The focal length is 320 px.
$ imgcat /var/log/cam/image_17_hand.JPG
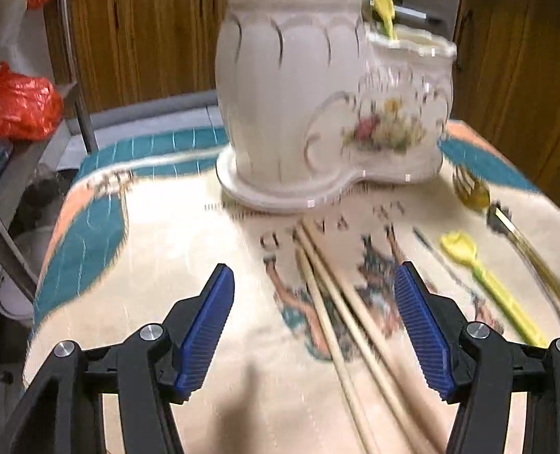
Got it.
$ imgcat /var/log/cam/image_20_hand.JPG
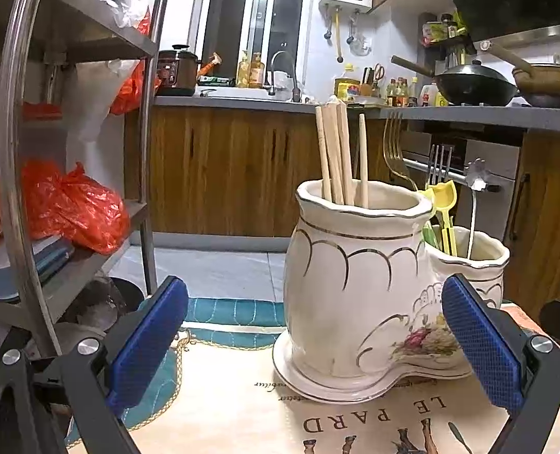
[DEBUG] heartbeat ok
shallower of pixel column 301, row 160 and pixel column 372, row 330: pixel column 372, row 330
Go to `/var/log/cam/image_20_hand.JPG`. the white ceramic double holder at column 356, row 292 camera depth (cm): 16.5
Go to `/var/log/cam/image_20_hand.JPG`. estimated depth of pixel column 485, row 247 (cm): 21.9
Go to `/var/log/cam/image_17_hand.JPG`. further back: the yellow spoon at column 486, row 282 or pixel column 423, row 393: yellow spoon at column 486, row 282
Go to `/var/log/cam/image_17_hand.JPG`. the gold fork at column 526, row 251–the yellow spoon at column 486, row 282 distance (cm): 6.1
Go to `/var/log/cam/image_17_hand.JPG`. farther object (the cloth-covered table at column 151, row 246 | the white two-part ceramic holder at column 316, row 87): cloth-covered table
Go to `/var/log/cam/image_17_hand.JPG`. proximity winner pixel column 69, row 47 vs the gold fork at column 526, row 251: gold fork at column 526, row 251
